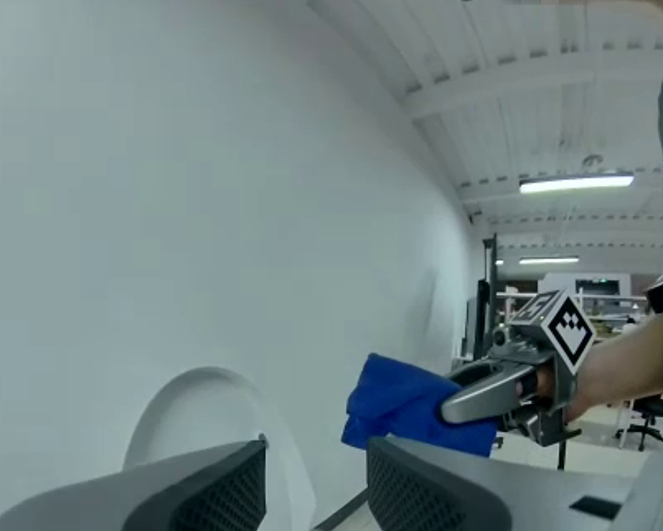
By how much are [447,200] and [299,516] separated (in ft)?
8.919

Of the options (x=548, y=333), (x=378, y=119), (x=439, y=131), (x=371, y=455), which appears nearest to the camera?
(x=371, y=455)

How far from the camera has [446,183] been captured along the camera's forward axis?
252.4cm

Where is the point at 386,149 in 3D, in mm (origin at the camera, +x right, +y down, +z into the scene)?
(323, -692, 1444)

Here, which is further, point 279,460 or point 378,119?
point 378,119

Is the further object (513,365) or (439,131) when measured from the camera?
(439,131)

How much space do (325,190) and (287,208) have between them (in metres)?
0.222

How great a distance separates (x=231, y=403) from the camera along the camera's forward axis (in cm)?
43.0

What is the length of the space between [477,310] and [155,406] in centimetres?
205.6

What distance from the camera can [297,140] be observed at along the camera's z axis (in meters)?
0.852

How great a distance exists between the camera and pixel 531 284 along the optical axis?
4.431 meters

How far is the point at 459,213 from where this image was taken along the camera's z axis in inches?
111.54

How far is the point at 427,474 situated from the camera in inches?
2.44

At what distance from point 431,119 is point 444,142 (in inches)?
13.41

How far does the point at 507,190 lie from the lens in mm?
2642

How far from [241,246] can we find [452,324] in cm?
217.1

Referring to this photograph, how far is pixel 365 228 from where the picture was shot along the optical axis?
1121 mm

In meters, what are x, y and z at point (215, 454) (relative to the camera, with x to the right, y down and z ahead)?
(-0.047, 0.075, 0.076)

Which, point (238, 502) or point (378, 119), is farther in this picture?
point (378, 119)

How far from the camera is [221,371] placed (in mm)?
419

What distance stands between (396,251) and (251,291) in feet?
3.050

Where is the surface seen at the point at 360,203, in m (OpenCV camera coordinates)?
(0.128, -0.276, 1.118)

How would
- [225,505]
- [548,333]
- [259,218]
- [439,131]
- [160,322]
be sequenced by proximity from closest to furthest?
[225,505]
[548,333]
[160,322]
[259,218]
[439,131]
